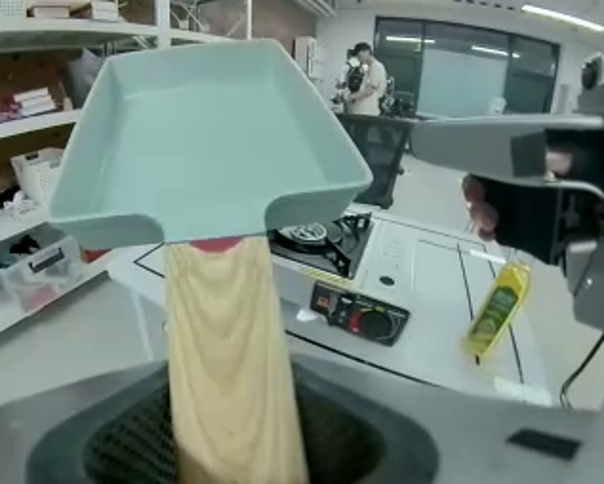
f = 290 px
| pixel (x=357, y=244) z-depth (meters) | 0.54 |
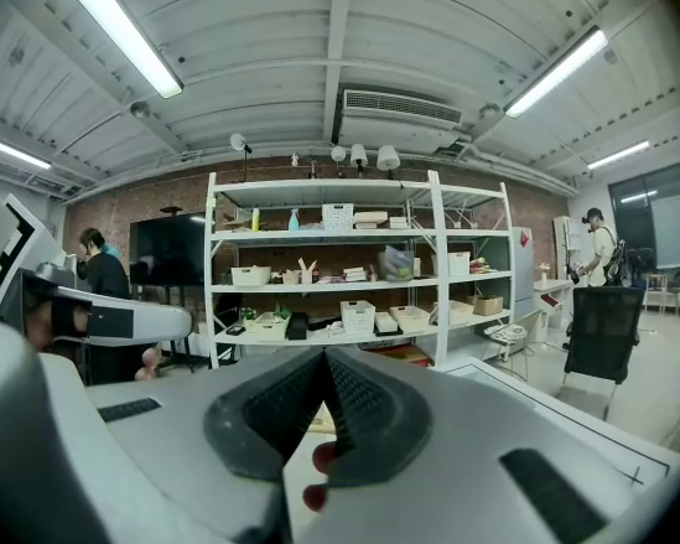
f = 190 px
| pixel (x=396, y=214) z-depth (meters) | 2.19 |
